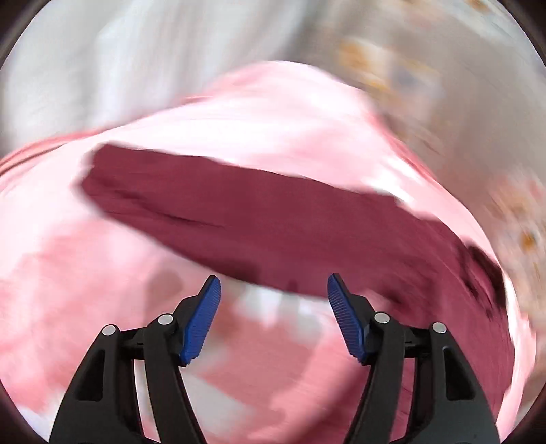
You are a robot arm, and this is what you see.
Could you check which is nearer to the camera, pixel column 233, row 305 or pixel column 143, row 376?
pixel column 143, row 376

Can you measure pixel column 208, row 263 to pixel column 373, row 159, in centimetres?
37.6 cm

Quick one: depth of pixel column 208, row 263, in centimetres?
16.1 cm

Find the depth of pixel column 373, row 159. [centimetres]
38.3 cm

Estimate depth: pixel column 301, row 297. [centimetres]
17.3 cm

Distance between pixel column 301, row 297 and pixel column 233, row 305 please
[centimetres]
5.9 cm

